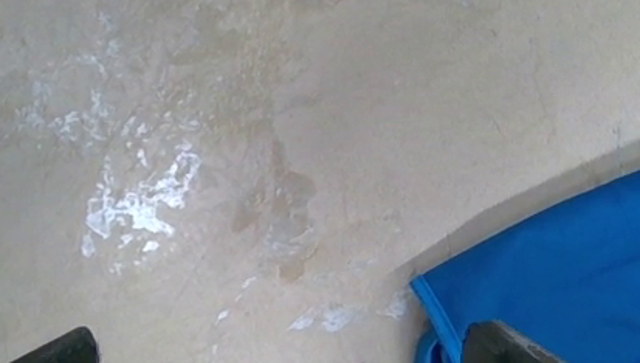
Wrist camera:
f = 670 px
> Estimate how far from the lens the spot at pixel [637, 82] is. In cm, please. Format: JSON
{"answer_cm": 36}
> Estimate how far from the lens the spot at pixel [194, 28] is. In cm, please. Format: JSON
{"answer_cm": 34}
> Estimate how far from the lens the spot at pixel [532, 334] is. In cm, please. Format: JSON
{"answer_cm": 34}
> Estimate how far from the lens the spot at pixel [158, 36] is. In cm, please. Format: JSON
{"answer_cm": 34}
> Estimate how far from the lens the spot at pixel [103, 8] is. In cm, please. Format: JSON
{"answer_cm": 34}
